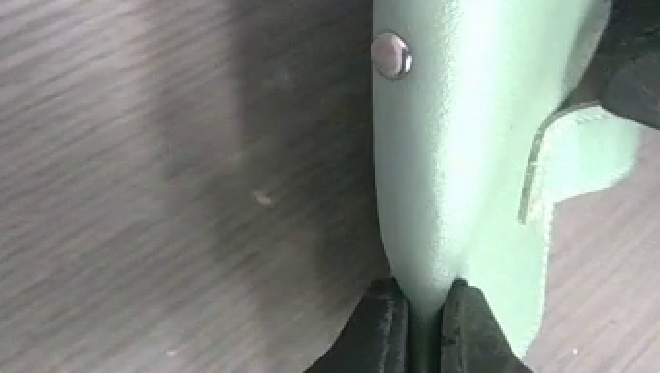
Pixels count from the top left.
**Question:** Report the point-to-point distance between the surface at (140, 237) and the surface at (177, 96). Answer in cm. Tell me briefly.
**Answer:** That's roughly 2.5 cm.

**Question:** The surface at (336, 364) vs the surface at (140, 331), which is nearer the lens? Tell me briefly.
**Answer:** The surface at (336, 364) is nearer.

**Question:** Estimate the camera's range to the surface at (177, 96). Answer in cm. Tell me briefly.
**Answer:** Around 14.1 cm.

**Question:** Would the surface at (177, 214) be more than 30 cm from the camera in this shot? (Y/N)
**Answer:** N.

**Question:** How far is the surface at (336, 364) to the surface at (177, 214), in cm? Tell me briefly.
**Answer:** Somewhere around 5.7 cm.

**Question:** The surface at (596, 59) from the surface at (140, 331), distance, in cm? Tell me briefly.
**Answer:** About 9.8 cm apart.

